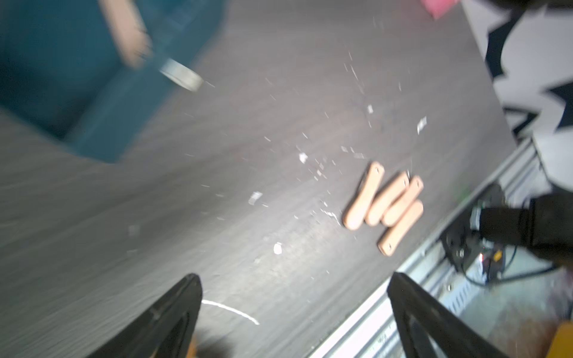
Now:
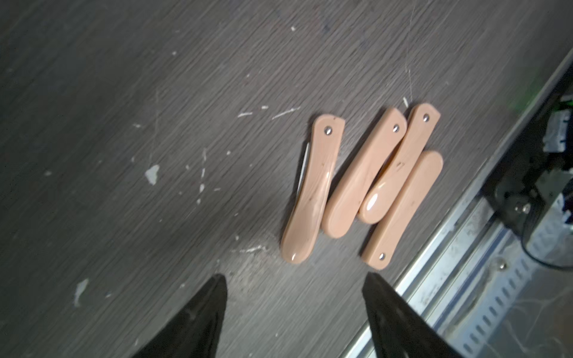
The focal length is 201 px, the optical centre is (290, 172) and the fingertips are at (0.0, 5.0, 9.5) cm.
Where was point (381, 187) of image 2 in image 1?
[394, 208]
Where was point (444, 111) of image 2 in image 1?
[425, 186]
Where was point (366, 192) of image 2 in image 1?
[387, 207]
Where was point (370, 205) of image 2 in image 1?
[388, 215]
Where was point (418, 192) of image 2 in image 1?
[410, 219]
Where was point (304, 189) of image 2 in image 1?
[363, 191]
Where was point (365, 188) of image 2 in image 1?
[387, 205]
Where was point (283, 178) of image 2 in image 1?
[351, 185]
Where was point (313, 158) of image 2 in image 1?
[369, 179]
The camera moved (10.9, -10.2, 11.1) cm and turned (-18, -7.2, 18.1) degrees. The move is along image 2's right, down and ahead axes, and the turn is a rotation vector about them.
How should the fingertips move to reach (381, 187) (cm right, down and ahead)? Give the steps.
Match in image 1: (394, 208)
Lens distortion: small
Without the rotation = (394, 208) rotated by (18, 7.2, -18.1) degrees = (427, 104)
Disparity in y = 104 - 187 = -83 px
Pixels from centre = 104 - 172 = -68 px
Depth = (focal length * move down - pixels from centre * move ahead) / disparity = (201 * (-10.2) - (-68) * 11.1) / (-83) = (-2050.2 - (-754.8)) / (-83) = -1295.4 / (-83) = 15.6 cm
Right of the camera = (x - centre x) * depth / focal length = (381 - 290) * 15.6 / 201 = 7.1 cm
Down from the camera = (y - centre y) * depth / focal length = (187 - 172) * 15.6 / 201 = 1.2 cm
From the fingertips = (right, down, depth) - fingertips = (7.1, 1.2, 15.6) - (0.0, 5.0, 9.5) = (7.1, -3.8, 6.1) cm
Would the fingertips close on that exact spot? no
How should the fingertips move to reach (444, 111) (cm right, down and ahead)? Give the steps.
Match in image 1: (425, 186)
Lens distortion: small, but non-square pixels can throw off triangulation
Depth ~ 16.7 cm
Right of the camera ~ 12.8 cm
Down from the camera ~ -4.8 cm
From the fingertips = (right, down, depth) - fingertips = (12.8, -4.8, 16.7) - (0.0, 5.0, 9.5) = (12.8, -9.8, 7.2) cm
Would the fingertips close on that exact spot? no
